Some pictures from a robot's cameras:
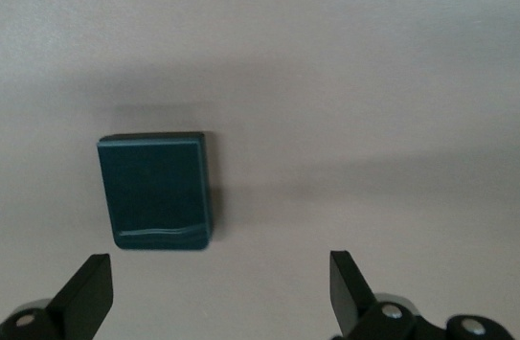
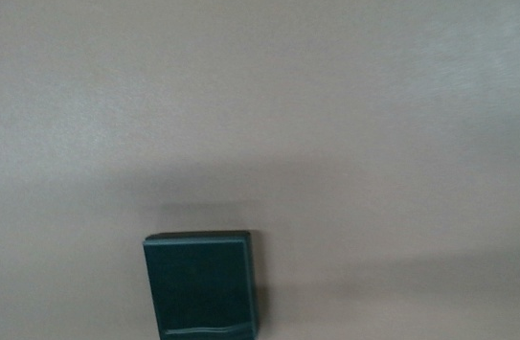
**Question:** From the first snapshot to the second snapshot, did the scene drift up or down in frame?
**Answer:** Down

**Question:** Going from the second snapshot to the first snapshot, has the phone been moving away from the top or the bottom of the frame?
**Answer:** The bottom

